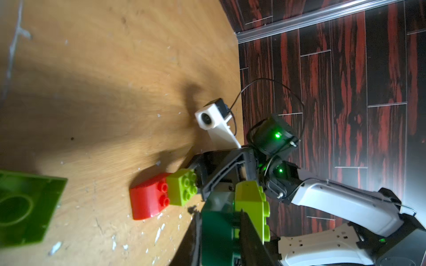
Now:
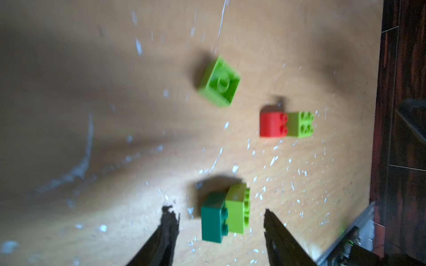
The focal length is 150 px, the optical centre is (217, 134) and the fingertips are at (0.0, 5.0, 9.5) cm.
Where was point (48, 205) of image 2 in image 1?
out of view
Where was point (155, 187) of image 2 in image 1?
out of view
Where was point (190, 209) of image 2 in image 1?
out of view
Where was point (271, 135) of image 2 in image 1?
[149, 214]
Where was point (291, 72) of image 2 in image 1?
[169, 120]
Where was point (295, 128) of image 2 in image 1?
[177, 197]
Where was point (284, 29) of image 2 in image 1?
[153, 75]
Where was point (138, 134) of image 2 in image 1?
out of view
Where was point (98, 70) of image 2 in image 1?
out of view
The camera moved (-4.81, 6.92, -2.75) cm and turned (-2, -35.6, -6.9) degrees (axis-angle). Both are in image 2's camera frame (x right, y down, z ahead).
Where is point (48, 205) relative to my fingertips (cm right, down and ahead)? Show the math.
Match in image 1: out of view, so can't triangulate
Estimated depth ≈ 10.2 cm
Right of the camera ≈ -11.6 cm
Down from the camera ≈ 4.5 cm
Offset = (right, down, depth) - fingertips = (-11.6, 4.5, 10.2) - (0.0, 5.0, 9.5) = (-11.6, -0.5, 0.7) cm
Between the fingers? no
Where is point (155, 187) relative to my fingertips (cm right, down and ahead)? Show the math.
Match in image 1: out of view, so can't triangulate
Estimated depth ≈ 14.0 cm
Right of the camera ≈ -5.9 cm
Down from the camera ≈ 4.6 cm
Offset = (right, down, depth) - fingertips = (-5.9, 4.6, 14.0) - (0.0, 5.0, 9.5) = (-5.9, -0.4, 4.5) cm
Between the fingers? no
